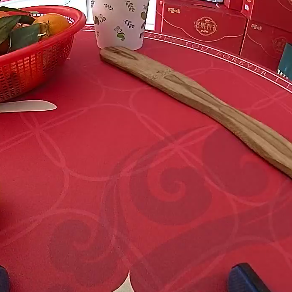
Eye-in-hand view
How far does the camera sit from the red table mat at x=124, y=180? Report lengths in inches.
5.7 in
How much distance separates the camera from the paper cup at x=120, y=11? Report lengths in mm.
234 mm
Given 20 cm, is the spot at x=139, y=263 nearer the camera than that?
yes
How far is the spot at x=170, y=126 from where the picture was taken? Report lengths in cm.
18.3 cm
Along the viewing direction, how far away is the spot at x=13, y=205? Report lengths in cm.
12.6 cm
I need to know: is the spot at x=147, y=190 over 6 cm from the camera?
yes
